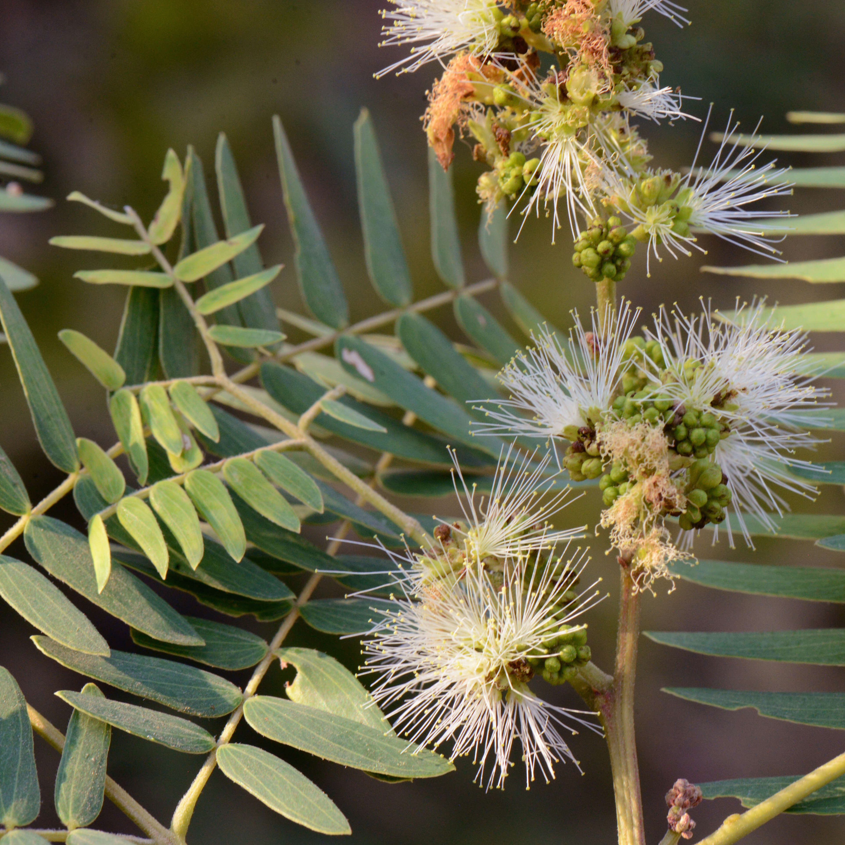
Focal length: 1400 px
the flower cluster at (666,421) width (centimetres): 3.4
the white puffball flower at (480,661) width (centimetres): 2.5
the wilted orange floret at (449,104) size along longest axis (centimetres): 1.2
